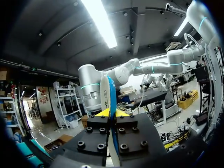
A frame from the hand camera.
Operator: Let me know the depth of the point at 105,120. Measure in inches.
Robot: About 3.3 in from the camera.
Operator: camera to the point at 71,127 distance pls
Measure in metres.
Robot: The depth is 2.283 m.
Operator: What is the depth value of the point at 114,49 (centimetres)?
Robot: Around 390.8 cm.
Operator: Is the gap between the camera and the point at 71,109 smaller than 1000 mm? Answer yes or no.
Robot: No.
